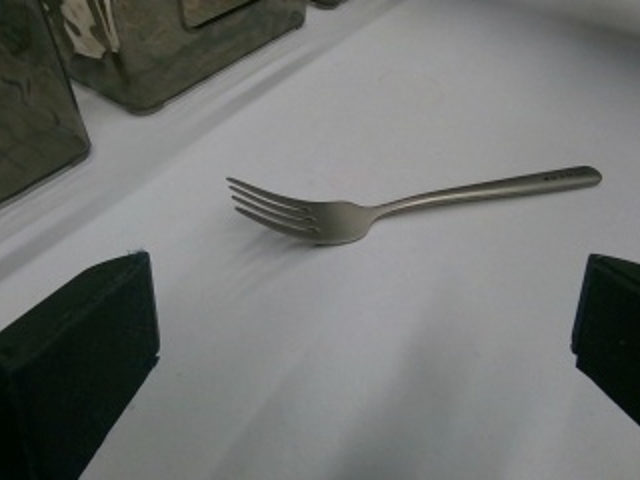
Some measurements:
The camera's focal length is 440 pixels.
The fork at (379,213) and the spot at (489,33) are 8.8 in apart.
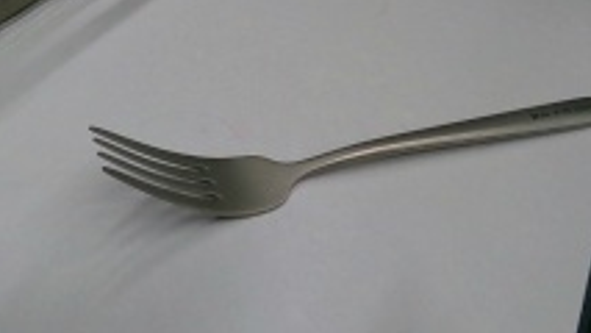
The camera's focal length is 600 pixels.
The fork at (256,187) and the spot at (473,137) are 3.2 in apart.
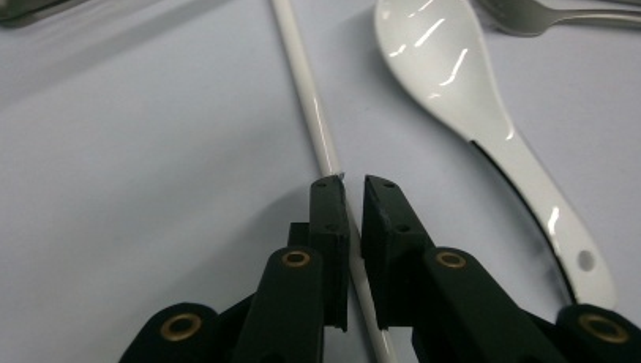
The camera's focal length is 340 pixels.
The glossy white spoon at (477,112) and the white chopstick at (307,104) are 2.6 in apart.
